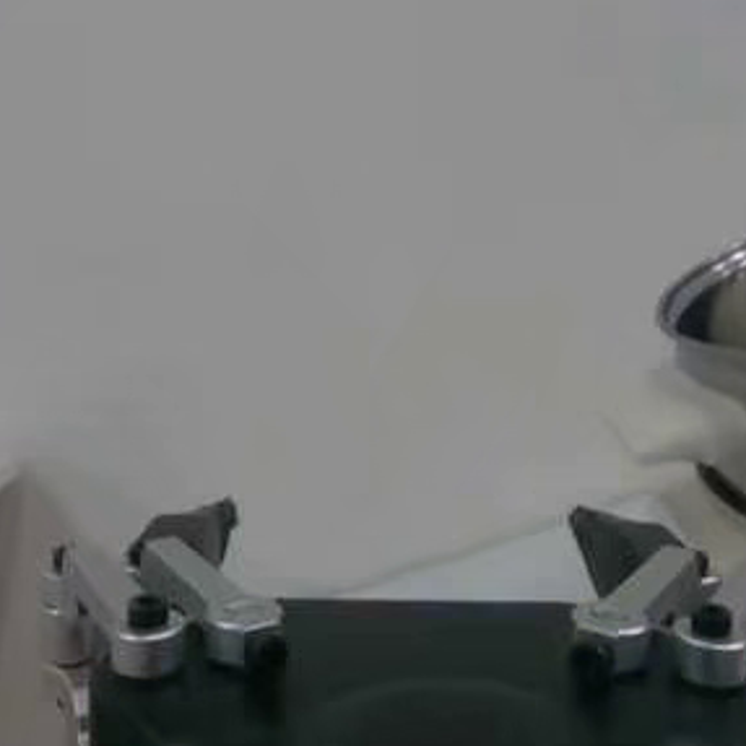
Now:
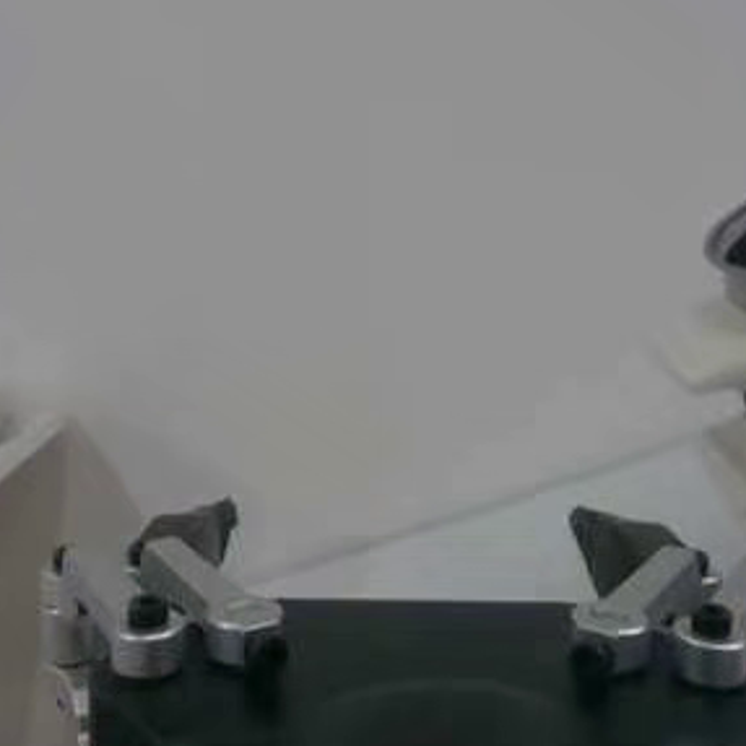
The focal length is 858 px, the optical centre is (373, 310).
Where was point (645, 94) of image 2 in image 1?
[605, 149]
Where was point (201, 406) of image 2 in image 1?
[159, 454]
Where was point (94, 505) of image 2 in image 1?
[48, 554]
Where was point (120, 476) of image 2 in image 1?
[75, 525]
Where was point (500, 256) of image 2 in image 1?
[462, 306]
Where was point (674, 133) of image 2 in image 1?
[633, 188]
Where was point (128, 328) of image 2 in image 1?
[86, 374]
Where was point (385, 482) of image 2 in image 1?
[345, 532]
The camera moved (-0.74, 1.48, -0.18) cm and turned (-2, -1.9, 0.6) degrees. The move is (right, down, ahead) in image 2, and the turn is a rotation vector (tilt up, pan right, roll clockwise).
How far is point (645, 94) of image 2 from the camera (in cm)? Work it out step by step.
Same point in image 1: (605, 149)
Lens distortion: small
Corrected for the turn = (605, 149) rotated by (2, 1.9, -0.6) degrees = (636, 113)
Parallax in y = 113 − 94 = 19 px
Pixels from centre = 113 − 310 = -197 px
Depth = (focal length × move down − pixels from centre × move ahead) ÷ parallax = (858 × 1.48 − (-197) × (-0.18)) ÷ 19 = (1269.84 − 35.46) ÷ 19 = 1234.38 ÷ 19 = 65.0 cm
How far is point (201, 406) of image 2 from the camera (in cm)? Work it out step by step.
Same point in image 1: (159, 454)
Lens distortion: small
Corrected for the turn = (159, 454) rotated by (2, 1.9, -0.6) degrees = (191, 424)
Parallax in y = 424 − 406 = 18 px
Pixels from centre = 424 − 310 = 114 px
Depth = (focal length × move down − pixels from centre × move ahead) ÷ parallax = (858 × 1.48 − 114 × (-0.18)) ÷ 18 = (1269.84 − (-20.52)) ÷ 18 = 1290.36 ÷ 18 = 71.7 cm
